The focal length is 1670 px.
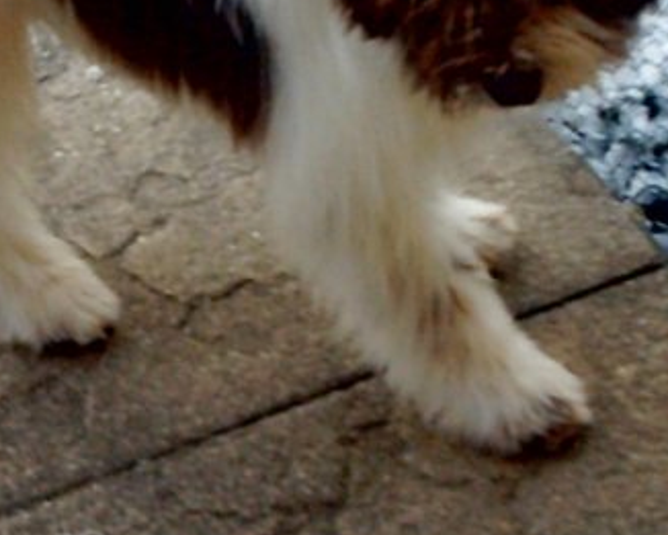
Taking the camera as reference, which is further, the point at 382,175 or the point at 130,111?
the point at 130,111

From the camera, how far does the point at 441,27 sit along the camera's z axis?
2372mm

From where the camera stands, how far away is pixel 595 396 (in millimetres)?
3150

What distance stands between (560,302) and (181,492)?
855 mm

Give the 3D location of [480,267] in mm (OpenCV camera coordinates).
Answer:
(283, 0, 3262)

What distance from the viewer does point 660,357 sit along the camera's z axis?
126 inches

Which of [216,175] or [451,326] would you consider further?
[216,175]

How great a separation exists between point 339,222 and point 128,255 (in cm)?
91

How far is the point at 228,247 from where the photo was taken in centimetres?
361

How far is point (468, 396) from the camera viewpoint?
10.0 ft

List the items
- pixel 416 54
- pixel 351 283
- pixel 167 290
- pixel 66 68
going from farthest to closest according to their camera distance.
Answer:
pixel 66 68 → pixel 167 290 → pixel 351 283 → pixel 416 54

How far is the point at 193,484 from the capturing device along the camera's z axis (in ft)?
10.2

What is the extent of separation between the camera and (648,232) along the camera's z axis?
11.5 ft

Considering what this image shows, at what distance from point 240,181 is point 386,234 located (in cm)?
97

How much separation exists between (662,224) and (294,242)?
3.19ft

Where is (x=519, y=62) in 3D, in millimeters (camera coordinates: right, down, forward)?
(267, -295, 2414)

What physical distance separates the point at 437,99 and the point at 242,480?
924 millimetres

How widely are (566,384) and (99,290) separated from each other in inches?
39.0

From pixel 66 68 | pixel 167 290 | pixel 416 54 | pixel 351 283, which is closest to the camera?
pixel 416 54

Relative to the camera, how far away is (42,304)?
3.37 m

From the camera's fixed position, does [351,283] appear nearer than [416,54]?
No

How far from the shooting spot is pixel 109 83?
4130 millimetres

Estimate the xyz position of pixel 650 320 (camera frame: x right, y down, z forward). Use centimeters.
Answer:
(61, 10, 328)
